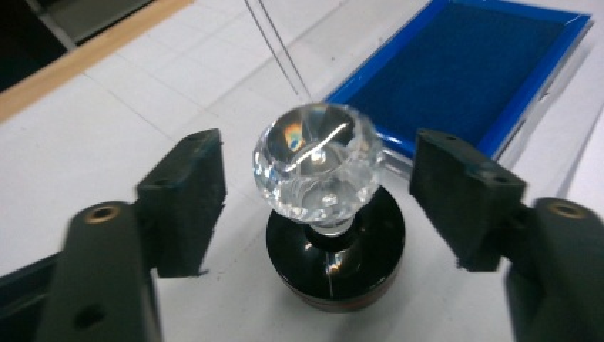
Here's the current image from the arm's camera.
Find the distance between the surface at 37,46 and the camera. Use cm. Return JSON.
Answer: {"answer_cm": 118.9}
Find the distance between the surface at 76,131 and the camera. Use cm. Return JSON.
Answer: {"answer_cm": 21.8}
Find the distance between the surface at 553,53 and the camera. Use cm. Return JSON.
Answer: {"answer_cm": 15.9}
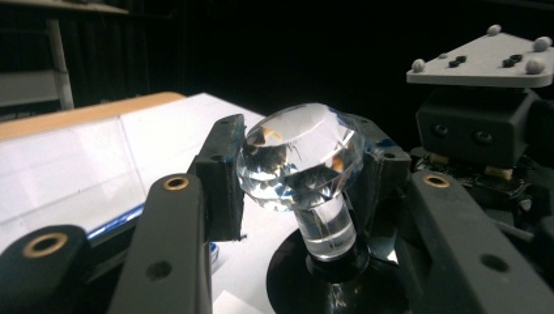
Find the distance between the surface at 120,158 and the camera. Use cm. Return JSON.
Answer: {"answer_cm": 25.5}
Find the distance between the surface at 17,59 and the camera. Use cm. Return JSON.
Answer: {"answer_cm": 137.9}
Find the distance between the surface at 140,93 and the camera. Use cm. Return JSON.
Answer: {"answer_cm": 216.7}
